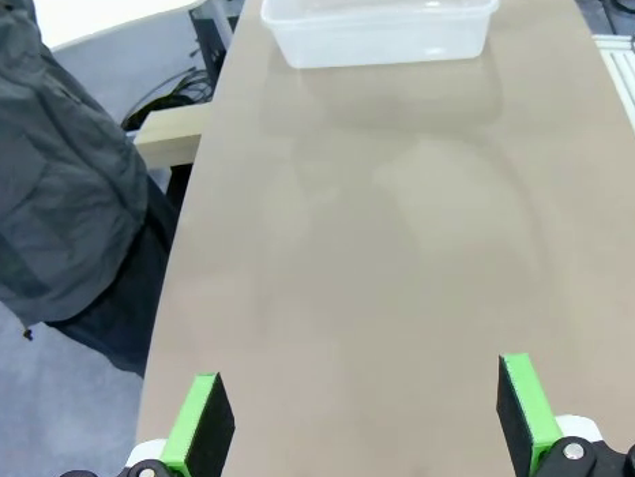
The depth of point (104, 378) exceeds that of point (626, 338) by 1166 mm.
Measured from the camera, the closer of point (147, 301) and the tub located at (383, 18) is the tub located at (383, 18).
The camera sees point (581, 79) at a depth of 612 mm.
